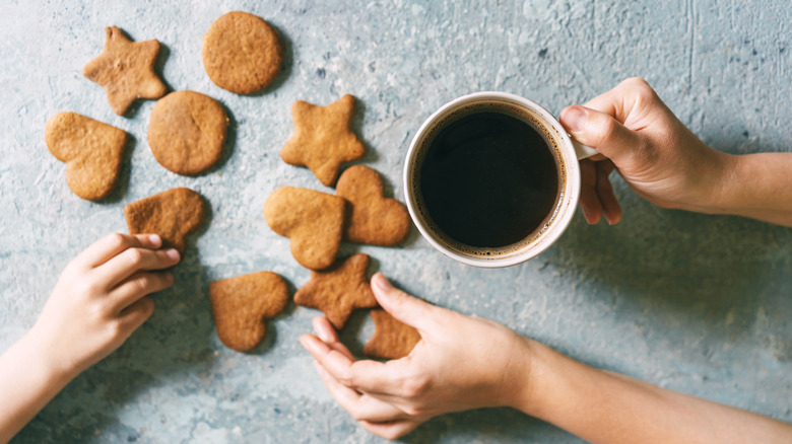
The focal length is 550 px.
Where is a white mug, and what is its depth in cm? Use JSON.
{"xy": [563, 167], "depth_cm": 27.4}
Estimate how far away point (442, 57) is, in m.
0.33
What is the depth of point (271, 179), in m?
0.34
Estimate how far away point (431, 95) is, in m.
0.33
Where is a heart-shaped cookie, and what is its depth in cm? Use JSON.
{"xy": [86, 153], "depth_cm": 33.0}
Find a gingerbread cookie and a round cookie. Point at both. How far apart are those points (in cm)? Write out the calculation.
Gingerbread cookie: pixel (323, 138), depth ≈ 32.6 cm
Round cookie: pixel (188, 132), depth ≈ 32.8 cm
Offset across the image ≈ 8.1 cm
Depth offset = 32.8 - 32.6 = 0.2 cm
Total distance = sqrt(offset across the image^2 + depth offset^2) = sqrt(8.1^2 + 0.2^2) = 8.1 cm
